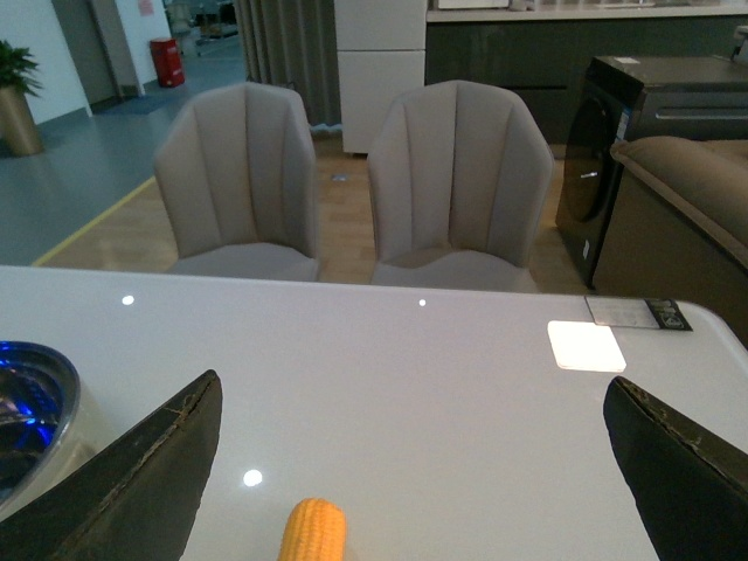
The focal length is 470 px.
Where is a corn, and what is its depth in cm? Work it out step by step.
Position in the image: (313, 533)
Opposite edges: (285, 529), (346, 529)
Size in the image = 346 - 285 = 61 px
Actual size ~ 4.9 cm
Depth = focal length * actual size / size in the image = 470 * 4.9 / 61 = 37.8 cm
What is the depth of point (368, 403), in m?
0.559
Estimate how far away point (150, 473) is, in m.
0.073
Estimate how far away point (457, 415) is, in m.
0.541
